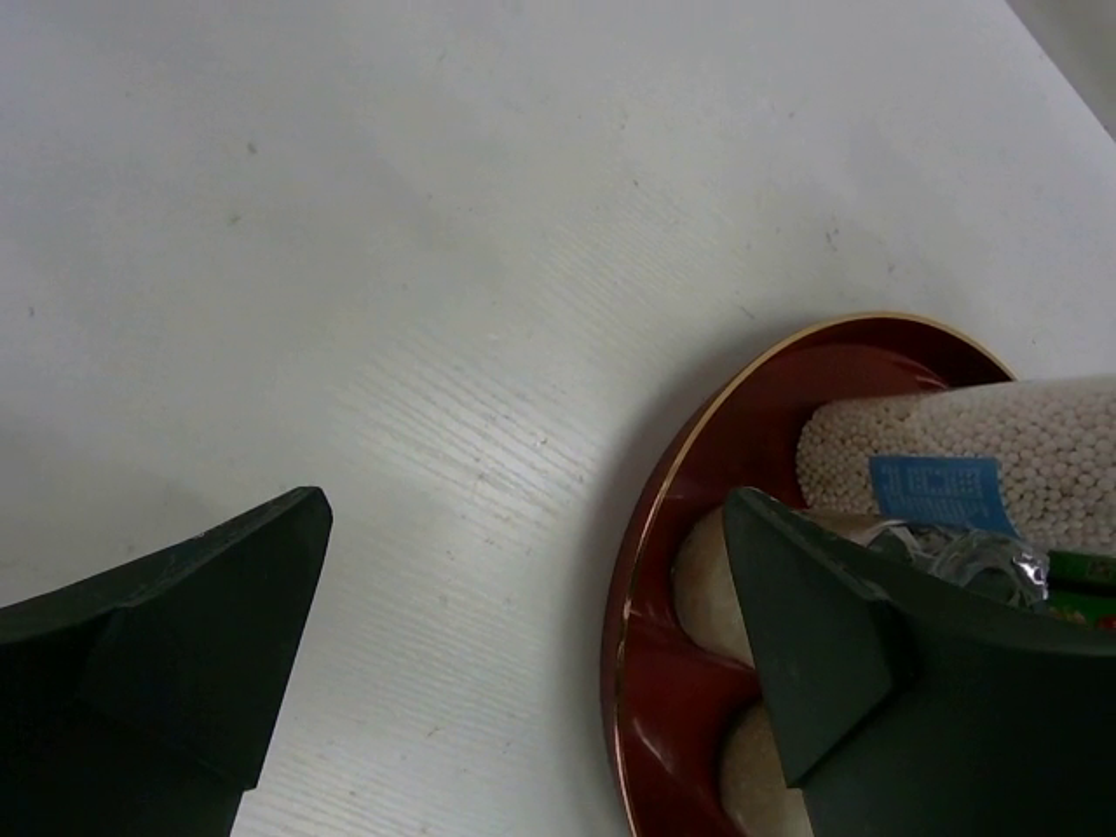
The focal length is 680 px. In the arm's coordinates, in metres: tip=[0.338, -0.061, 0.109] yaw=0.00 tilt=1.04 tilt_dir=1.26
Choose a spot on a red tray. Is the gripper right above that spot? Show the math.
Red tray: pixel (672, 698)
Going straight down, the gripper lands at: (405, 497)
Error right in the picture: about 0.109 m
Error up in the picture: about -0.084 m
Picture right, in the arm's axes = (cos(yaw), sin(yaw)) = (cos(0.00), sin(0.00)) = (1.000, 0.000)
Picture up, in the arm's axes = (-sin(yaw), cos(yaw)) = (0.000, 1.000)
Move = error right * picture right + error up * picture up = 0.109 * (1.000, 0.000) + (-0.084) * (0.000, 1.000) = (0.109, -0.084) m
Target = tip + move = (0.338, -0.061) + (0.109, -0.084) = (0.447, -0.145) m
Length of the move = sqrt(0.109^2 + (-0.084)^2) = 0.138 m
Lined up (within 0.02 m)? 0.138 >= 0.02, so no
